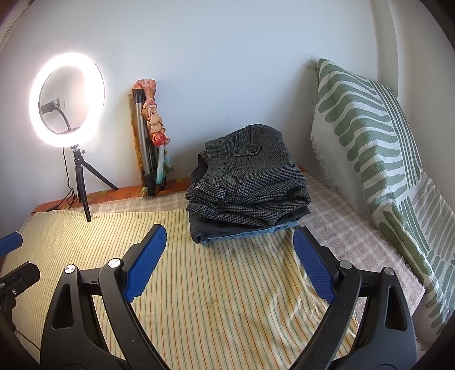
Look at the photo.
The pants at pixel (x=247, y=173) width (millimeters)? Just about 202 mm.
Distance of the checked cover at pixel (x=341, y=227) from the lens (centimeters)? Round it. Its depth is about 33 cm.
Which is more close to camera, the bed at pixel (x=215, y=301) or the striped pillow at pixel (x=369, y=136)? the bed
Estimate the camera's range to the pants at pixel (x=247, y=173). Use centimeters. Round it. Roughly 30 cm.
